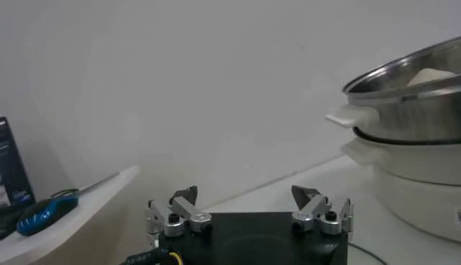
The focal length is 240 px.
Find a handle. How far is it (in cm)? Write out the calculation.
Location: (351, 116)
Endpoints: (325, 116), (379, 116)
Span in pixels = 379 - 325 = 54 px
Physical span ≈ 7.8 cm
Depth = focal length × physical span / span in pixels = 240 × 7.8 / 54 = 34.7 cm
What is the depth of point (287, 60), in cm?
62.8
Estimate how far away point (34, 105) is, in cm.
66.9
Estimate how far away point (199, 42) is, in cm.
62.3
